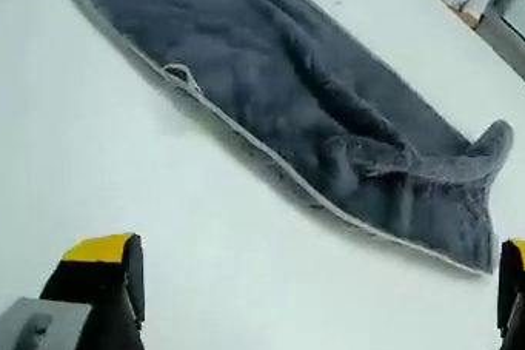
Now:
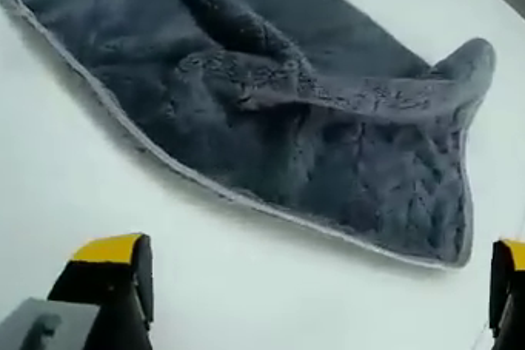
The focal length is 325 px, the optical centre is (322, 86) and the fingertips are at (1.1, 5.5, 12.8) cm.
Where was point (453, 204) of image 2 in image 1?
[485, 237]
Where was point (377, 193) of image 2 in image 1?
[444, 228]
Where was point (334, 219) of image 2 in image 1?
[426, 245]
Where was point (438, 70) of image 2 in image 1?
[477, 147]
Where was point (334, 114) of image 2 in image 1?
[419, 180]
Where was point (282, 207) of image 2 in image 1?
[403, 239]
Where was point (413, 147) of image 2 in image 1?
[460, 199]
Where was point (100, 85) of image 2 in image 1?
[284, 159]
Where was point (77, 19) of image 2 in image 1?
[225, 91]
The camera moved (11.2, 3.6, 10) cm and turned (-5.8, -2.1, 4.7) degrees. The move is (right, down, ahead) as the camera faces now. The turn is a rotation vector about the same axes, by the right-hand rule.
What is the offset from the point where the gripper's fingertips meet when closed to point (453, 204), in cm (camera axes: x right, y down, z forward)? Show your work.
Same point in image 1: (485, 237)
Lens distortion: too large to triangulate
Estimated depth ≈ 22.2 cm
Right of the camera ≈ 9.9 cm
Down from the camera ≈ 8.9 cm
Offset = (right, down, depth) − fingertips = (9.9, 8.9, 22.2) − (1.1, 5.5, 12.8) = (8.8, 3.4, 9.4) cm
Would closing now pinch that exact spot? no
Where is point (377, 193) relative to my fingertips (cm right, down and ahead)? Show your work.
Same point in image 1: (444, 228)
Lens distortion: too large to triangulate
Estimated depth ≈ 20.7 cm
Right of the camera ≈ 3.7 cm
Down from the camera ≈ 7.1 cm
Offset = (right, down, depth) − fingertips = (3.7, 7.1, 20.7) − (1.1, 5.5, 12.8) = (2.6, 1.6, 7.9) cm
Would closing now pinch that exact spot? no
